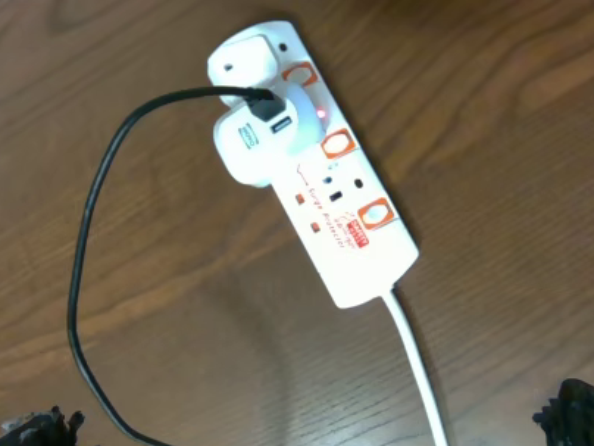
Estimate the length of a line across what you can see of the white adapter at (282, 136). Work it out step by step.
Real size ≈ 20.5 cm
Edges: (228, 40), (373, 298)
Size in pixels = √((373 - 228)² + (298 - 40)²) = 296 px
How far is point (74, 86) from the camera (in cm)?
39.5
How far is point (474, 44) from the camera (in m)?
0.321
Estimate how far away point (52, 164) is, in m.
0.402
